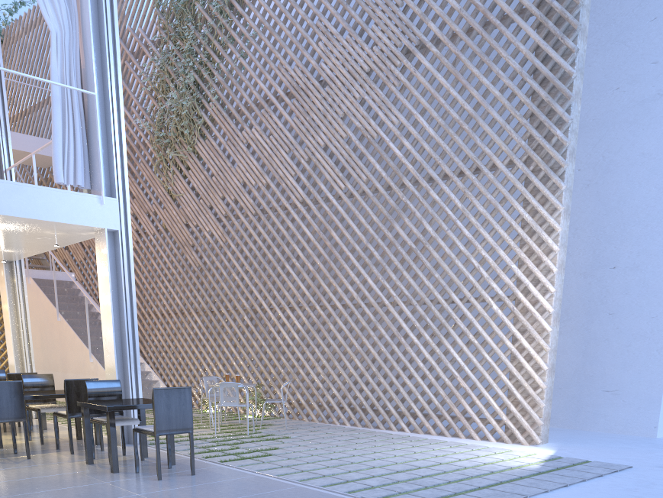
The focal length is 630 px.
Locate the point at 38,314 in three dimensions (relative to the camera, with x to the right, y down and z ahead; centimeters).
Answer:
(-315, 65, 698)

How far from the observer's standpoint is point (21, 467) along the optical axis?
2944mm

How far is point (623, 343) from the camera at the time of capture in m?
4.56

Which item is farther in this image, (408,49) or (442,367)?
(442,367)

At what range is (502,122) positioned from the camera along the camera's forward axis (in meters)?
4.32

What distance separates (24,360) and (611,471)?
14.5 ft

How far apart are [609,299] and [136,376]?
329 centimetres

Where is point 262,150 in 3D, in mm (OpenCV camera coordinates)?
(-553, -712, 5675)

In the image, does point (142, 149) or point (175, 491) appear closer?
point (175, 491)

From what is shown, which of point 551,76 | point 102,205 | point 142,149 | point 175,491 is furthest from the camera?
point 142,149

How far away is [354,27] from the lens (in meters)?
5.25

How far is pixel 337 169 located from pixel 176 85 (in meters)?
2.10

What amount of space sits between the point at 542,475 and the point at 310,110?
3382mm

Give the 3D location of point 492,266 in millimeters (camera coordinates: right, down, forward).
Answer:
(1005, 117, 4216)

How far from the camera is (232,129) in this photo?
5944mm

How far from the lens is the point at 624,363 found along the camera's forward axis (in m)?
4.52

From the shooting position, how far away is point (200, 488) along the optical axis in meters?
2.52

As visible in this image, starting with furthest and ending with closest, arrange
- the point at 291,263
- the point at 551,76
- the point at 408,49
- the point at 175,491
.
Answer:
the point at 291,263 > the point at 408,49 > the point at 551,76 > the point at 175,491

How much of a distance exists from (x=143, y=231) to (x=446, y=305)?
3.64m

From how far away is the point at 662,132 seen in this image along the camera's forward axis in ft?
15.4

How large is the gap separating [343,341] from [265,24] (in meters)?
2.45

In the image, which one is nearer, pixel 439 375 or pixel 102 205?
pixel 102 205

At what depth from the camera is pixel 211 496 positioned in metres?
2.37
